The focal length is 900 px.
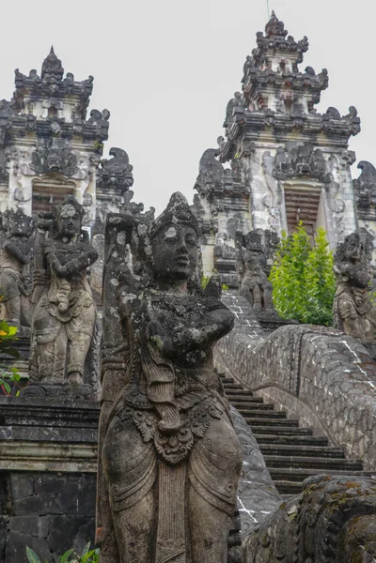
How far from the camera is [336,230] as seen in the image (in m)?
28.4

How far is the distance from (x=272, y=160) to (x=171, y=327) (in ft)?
80.3

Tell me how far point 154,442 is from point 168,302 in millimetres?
828

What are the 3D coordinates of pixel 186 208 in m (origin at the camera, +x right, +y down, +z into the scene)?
(-0.01, -0.42, 5.22)

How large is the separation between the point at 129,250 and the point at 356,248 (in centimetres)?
750

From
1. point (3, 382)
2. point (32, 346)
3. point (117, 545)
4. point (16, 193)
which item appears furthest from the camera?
point (16, 193)

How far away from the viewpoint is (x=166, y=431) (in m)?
4.42

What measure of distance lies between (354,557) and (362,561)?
0.07 metres

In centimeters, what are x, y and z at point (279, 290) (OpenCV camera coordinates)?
(199, 19, 1948)

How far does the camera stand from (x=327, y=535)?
3.95 metres

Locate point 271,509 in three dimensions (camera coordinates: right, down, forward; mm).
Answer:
(554, 1519, 5988)

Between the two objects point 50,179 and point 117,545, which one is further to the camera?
point 50,179

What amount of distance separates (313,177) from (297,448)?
2180 centimetres

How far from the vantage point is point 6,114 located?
28.8 meters

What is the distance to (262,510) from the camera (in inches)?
232

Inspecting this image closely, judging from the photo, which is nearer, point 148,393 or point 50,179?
point 148,393

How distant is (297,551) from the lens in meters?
4.27

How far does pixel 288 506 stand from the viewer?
177 inches

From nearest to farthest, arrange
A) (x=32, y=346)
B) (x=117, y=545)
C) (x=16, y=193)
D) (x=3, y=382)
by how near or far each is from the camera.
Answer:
(x=117, y=545)
(x=3, y=382)
(x=32, y=346)
(x=16, y=193)

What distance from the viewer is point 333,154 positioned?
2939cm

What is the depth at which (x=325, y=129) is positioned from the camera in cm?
2933

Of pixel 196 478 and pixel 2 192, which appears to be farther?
pixel 2 192

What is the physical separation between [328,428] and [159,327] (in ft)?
13.7
